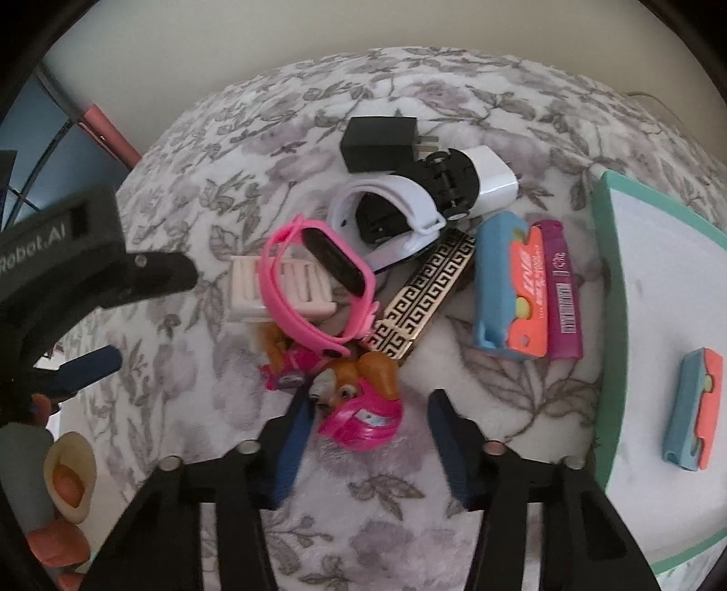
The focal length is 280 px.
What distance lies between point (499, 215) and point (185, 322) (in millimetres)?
228

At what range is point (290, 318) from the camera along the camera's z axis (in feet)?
0.35

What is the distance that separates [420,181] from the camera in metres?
0.12

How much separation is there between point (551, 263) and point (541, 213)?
45mm

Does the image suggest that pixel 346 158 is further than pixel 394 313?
Yes

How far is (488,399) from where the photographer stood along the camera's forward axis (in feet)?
0.40

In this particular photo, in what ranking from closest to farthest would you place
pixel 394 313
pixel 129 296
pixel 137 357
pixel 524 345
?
pixel 129 296, pixel 524 345, pixel 394 313, pixel 137 357

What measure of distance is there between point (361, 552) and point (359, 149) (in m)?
0.25

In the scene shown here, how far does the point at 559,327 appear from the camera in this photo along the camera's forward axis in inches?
4.47

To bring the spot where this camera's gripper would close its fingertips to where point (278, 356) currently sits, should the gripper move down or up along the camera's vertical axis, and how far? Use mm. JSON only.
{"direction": "up", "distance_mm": 19}

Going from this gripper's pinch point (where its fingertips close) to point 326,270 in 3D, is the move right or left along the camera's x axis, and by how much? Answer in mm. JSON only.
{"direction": "left", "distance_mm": 22}

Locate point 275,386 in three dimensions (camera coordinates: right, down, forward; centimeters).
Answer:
(-4.6, 3.3, 13.0)

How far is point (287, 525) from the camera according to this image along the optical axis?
12.4 centimetres

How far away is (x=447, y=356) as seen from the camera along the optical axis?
0.442ft

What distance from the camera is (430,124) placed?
0.18m

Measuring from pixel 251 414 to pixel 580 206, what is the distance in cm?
25.4

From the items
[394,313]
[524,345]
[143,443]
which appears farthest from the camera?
[143,443]

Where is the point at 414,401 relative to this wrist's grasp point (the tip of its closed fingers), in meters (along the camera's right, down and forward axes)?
(0.022, 0.003, 0.003)

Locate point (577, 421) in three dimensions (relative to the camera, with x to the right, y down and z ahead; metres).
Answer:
(0.106, 0.051, 0.106)

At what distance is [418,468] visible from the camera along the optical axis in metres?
0.12

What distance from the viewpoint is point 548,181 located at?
0.486 ft

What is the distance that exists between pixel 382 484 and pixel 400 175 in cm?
15.5

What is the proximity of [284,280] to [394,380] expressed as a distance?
2.71 inches

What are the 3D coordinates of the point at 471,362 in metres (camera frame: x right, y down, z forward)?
(0.051, 0.021, 0.131)

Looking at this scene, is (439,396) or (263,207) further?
(263,207)

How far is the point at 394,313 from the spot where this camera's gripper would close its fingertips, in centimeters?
4.2

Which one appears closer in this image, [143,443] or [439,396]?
[439,396]
